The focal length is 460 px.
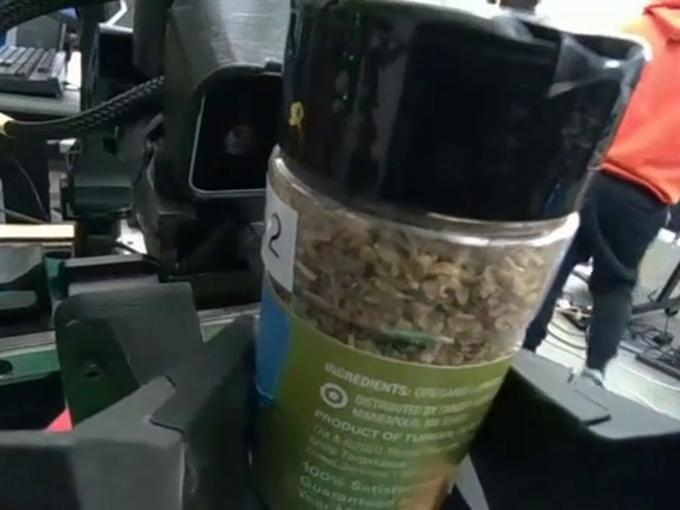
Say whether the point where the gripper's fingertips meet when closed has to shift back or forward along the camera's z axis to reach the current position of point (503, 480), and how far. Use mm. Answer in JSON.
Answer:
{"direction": "back", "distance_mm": 30}

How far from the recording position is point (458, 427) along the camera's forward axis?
0.240 ft

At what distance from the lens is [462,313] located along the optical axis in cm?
6.3

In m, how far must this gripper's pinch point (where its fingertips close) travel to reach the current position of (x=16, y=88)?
0.94

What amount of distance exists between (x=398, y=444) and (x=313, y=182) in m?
0.04

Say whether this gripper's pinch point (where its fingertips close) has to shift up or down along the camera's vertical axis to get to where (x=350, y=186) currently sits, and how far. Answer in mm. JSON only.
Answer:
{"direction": "up", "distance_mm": 28}

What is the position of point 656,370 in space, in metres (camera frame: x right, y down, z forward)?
(1.614, 0.592, 2.449)

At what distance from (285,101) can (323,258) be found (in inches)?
0.91

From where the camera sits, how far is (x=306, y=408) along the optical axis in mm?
73

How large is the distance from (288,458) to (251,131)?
0.08 metres

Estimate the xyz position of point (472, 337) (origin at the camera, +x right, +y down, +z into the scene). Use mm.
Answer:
(18, 12, 65)

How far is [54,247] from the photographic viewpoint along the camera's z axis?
0.62m

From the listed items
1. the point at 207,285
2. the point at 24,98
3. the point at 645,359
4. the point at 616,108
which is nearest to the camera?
the point at 616,108

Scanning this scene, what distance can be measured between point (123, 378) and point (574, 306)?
3085mm

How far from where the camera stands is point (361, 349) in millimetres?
65

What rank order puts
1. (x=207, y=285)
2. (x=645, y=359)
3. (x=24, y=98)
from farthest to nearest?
(x=645, y=359)
(x=24, y=98)
(x=207, y=285)

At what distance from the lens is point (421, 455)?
0.238 feet

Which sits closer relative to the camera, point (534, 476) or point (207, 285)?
point (534, 476)

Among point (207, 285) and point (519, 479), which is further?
point (207, 285)

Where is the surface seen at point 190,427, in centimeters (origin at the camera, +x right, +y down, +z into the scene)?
(-2.1, 2.5, 6.4)

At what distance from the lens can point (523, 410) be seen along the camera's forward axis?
73 millimetres

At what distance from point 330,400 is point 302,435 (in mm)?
10

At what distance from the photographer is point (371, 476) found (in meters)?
0.07

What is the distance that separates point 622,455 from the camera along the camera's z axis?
5.4 centimetres

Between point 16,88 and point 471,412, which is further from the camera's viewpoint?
point 16,88

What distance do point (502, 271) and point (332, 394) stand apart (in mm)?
30

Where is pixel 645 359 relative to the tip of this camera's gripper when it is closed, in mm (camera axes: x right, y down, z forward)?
(1587, 527, 2390)
